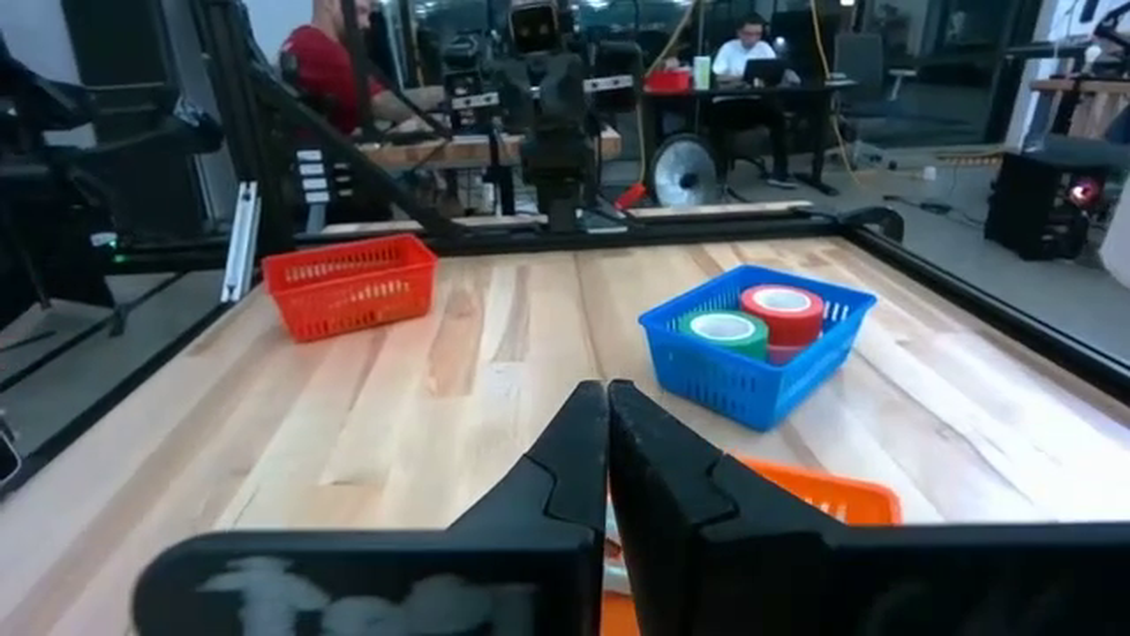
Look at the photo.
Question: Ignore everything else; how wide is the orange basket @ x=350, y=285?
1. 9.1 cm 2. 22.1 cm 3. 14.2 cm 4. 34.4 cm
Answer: 3. 14.2 cm

